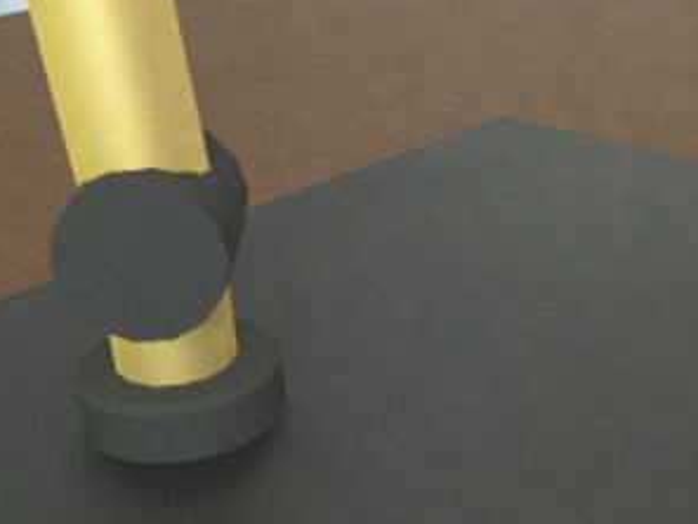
In this image, the depth of the spot at (687, 230) is roughly 812 mm.
The spot at (611, 289) has a depth from the camera of 734 mm.
A string stretched from the spot at (524, 267) to the spot at (277, 178) would measure 2186 mm.
Between the spot at (277, 178) and the spot at (274, 466), the one more in the foreground is the spot at (274, 466).
Along the camera's viewing axis, the spot at (270, 423) is 603 mm out.
